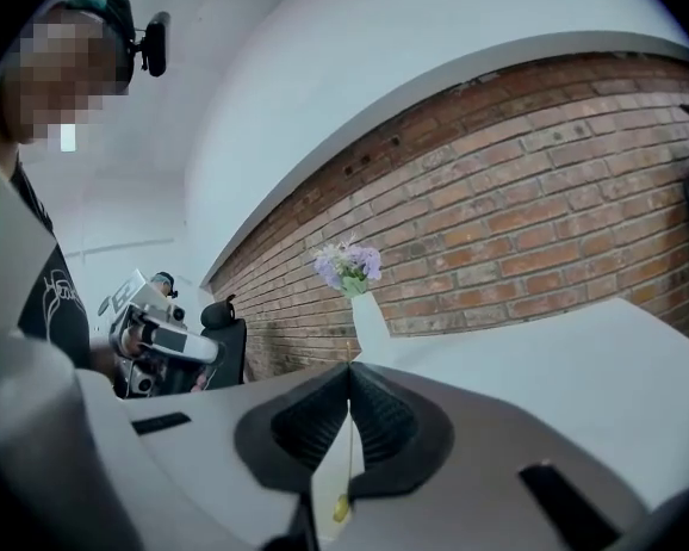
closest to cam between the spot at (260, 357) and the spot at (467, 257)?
the spot at (467, 257)

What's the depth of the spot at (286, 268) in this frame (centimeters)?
~93.9 centimeters

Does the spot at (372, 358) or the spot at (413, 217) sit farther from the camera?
the spot at (413, 217)

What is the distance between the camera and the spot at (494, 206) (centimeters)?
~37.4 centimeters

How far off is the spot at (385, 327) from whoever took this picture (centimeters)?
~40.5 centimeters

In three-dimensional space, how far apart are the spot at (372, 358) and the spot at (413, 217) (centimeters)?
~41.6 centimeters

